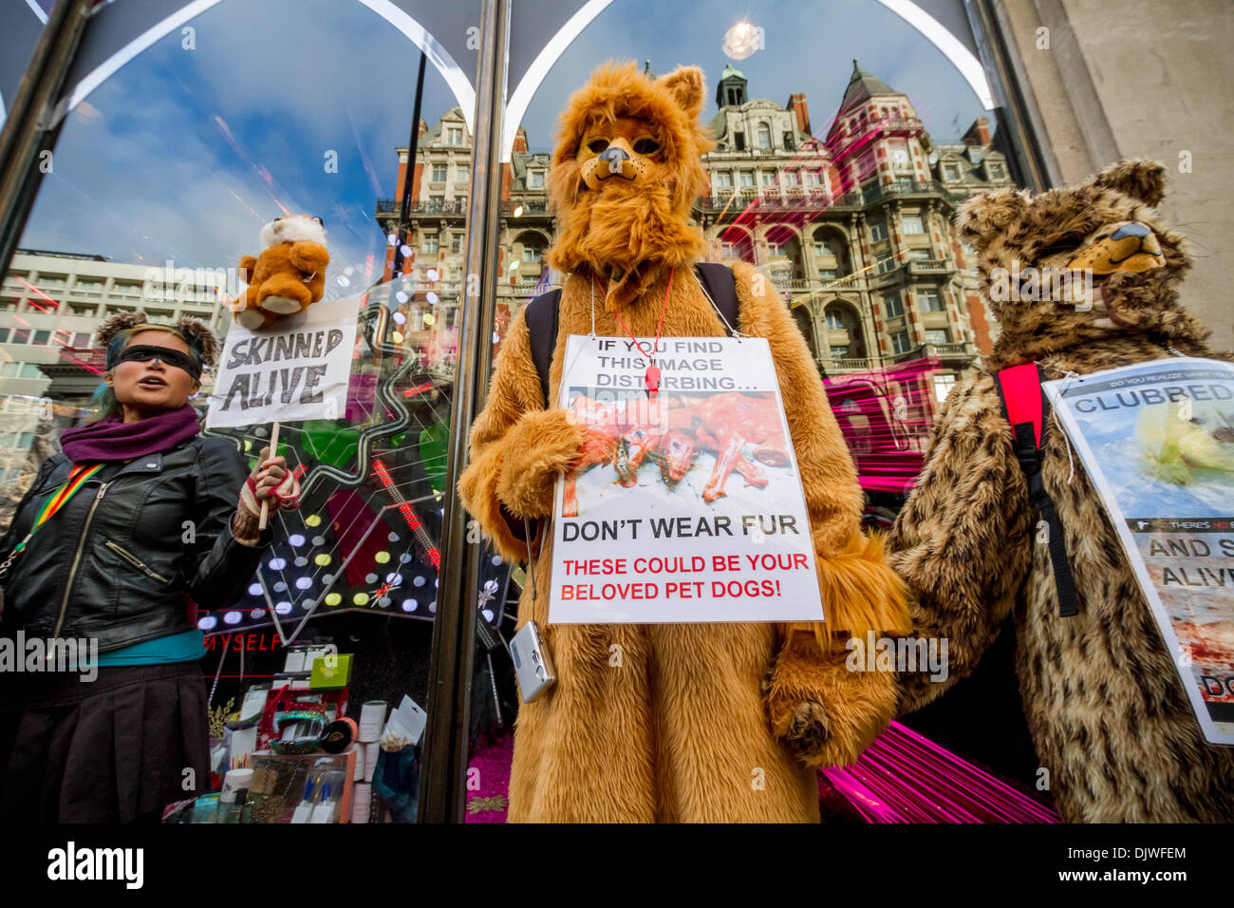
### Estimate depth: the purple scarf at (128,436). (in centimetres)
~137.3 cm.

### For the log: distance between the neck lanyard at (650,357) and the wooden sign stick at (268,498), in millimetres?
~876 mm.

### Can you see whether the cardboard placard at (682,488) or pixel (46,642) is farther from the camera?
Pixel (46,642).

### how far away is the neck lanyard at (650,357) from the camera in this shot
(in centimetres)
~96.4 cm.

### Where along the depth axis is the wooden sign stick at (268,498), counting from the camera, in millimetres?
~1240 mm.

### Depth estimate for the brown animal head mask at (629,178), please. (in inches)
~43.6 in.

